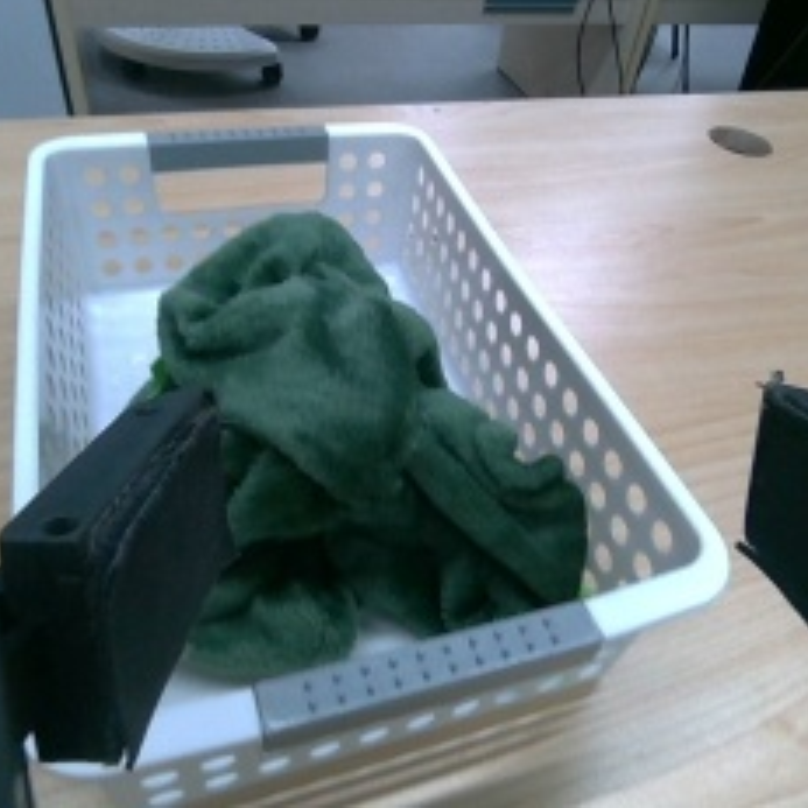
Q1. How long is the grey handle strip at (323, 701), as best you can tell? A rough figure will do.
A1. Roughly 8 centimeters.

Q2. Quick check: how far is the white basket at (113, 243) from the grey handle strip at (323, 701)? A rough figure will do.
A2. Roughly 25 centimeters.

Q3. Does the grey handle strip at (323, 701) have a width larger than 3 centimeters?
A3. Nope.

